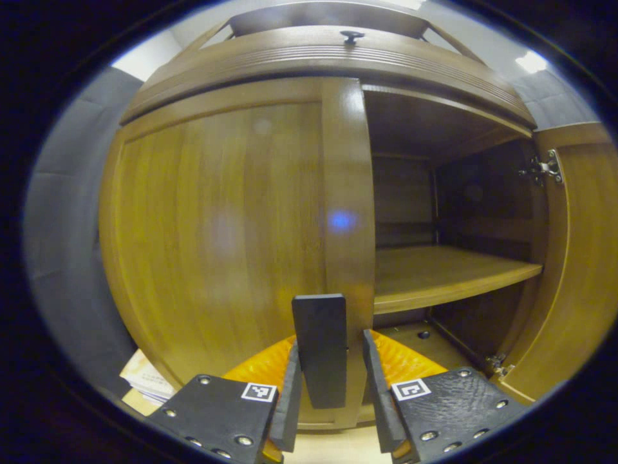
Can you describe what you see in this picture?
I see a brown cabinet with its left door closed and its right door open onto a shelf, while my gripper's two jaws are around a flat black bar in front of it.
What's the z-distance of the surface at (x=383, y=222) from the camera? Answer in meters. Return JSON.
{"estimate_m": 0.483}
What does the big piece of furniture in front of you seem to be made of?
Brown wood
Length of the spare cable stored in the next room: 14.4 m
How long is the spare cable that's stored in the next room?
The spare cable is 14.4 m long.
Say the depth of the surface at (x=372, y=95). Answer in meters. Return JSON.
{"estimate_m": 0.156}
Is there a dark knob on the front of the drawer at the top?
Yes, there is
